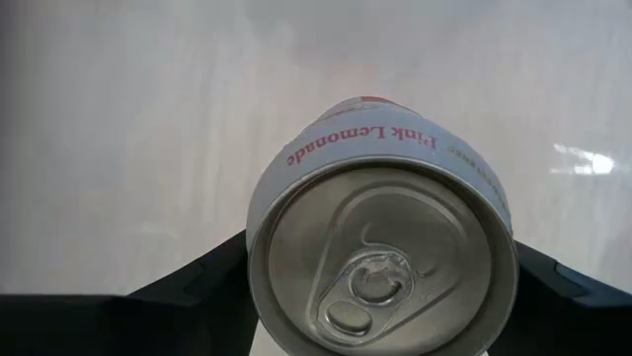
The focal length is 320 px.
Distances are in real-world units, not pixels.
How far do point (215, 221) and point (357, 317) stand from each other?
6.47 inches

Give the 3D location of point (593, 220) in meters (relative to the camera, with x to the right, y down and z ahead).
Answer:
(0.203, 0.028, 0.233)

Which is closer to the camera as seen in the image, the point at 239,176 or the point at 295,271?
the point at 295,271

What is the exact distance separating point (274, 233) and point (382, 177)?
28mm

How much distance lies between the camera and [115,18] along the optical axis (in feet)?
0.698

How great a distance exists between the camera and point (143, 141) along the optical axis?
21.7cm

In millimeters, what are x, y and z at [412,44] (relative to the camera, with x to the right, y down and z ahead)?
(65, -96, 222)

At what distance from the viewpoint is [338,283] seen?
0.249 feet

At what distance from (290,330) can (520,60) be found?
244 mm

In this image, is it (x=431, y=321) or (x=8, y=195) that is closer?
(x=431, y=321)

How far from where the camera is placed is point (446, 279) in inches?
2.91

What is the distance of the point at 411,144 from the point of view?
0.068 meters

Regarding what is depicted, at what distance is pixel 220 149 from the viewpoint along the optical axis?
21.9 centimetres

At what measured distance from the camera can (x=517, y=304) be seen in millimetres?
69

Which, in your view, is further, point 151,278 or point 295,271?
point 151,278

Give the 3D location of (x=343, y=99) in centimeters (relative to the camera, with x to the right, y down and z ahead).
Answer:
(1.7, -5.7, 22.2)

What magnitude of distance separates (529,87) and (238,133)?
21.0 centimetres

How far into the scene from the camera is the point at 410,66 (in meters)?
0.223

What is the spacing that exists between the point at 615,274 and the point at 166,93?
35.0cm

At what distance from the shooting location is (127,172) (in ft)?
0.713

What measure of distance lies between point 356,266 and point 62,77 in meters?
0.245
